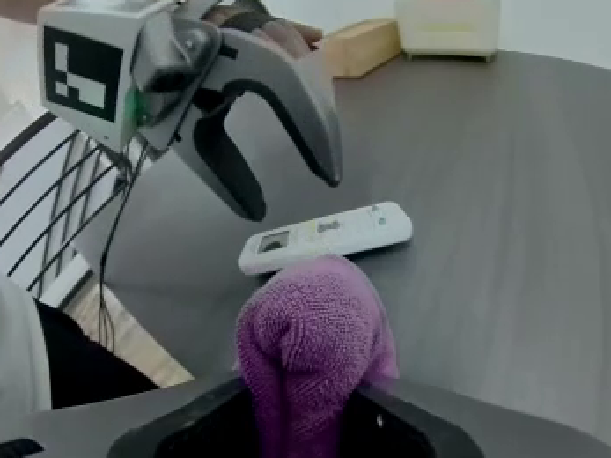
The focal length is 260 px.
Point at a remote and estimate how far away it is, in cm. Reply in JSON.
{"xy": [326, 233], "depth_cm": 20.5}
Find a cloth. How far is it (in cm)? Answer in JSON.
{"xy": [316, 358], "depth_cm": 7.9}
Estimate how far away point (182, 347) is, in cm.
20.2
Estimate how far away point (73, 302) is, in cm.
181.0
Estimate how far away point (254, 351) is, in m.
0.086
